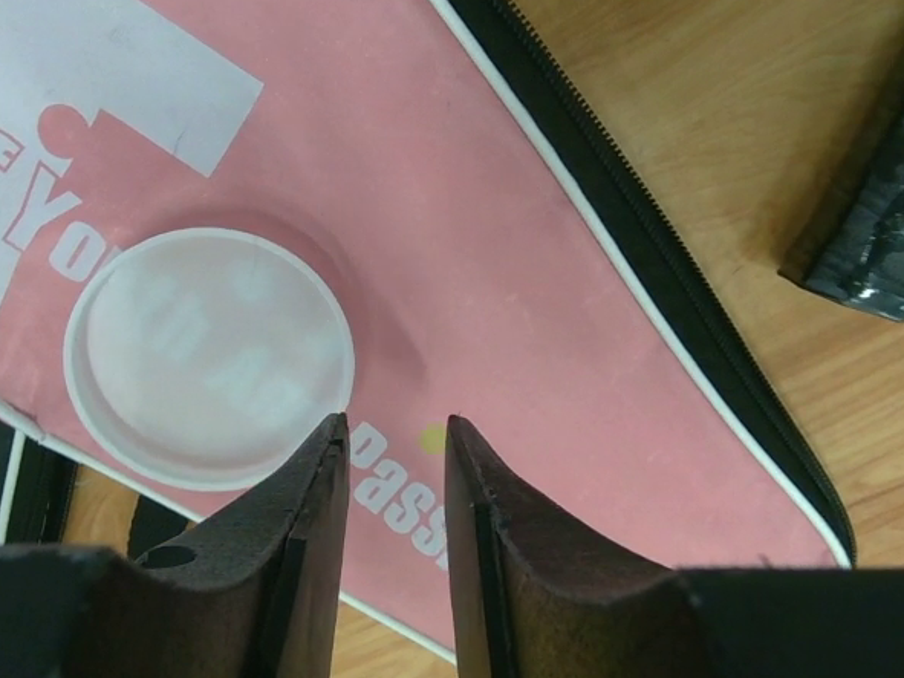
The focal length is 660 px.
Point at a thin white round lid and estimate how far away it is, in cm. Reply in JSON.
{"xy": [207, 332], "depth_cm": 16.4}
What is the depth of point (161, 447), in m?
0.175
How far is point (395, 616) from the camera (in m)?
0.192
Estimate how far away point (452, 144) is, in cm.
14.7
